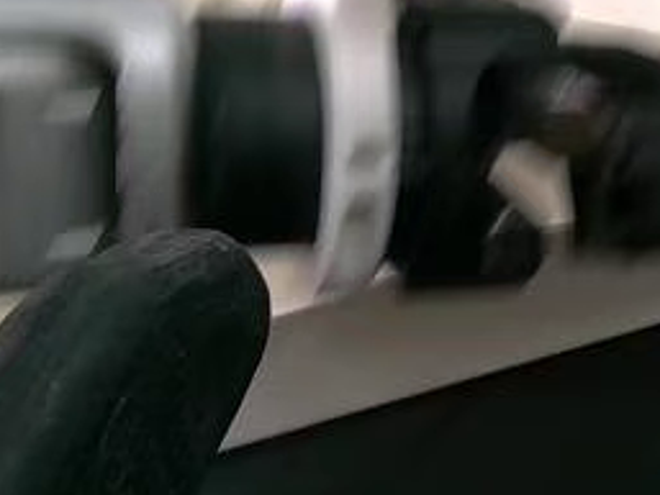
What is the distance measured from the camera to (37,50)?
0.167 metres

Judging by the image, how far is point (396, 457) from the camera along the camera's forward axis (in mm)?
243

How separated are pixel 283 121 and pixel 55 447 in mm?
111

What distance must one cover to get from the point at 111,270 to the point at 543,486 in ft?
0.498

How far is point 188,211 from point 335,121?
28mm

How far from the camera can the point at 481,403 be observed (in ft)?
0.797

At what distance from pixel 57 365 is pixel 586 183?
4.97 inches

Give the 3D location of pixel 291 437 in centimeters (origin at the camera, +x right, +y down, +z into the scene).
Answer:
(-0.9, 4.6, 26.3)

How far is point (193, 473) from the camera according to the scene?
3.41 inches

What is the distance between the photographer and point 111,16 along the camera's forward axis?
17.1cm

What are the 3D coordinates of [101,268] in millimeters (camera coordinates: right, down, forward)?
(-19, 2, 90)

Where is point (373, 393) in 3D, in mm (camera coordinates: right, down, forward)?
(11, 35, 253)

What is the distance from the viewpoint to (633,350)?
0.763ft

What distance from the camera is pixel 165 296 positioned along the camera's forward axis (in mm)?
82

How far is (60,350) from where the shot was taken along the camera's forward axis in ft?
0.244

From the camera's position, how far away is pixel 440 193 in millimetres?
180

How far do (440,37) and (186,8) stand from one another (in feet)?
0.140
